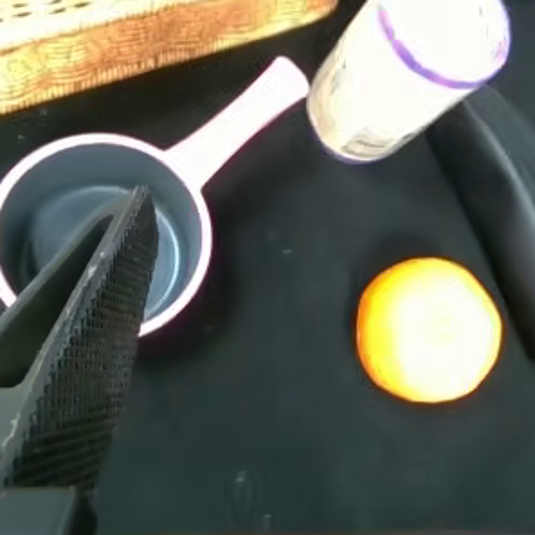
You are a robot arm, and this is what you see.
**Determine whether the round orange is narrower than 15 cm. Reply YES or NO.**
YES

**The round orange is how far from the camera? Use a full sentence.**
From where the picture was taken, the round orange is about 28.3 cm away.

**Estimate the camera's range to the purple-lidded canister. Use a full sentence.**
The range from the camera to the purple-lidded canister is 24.5 cm.

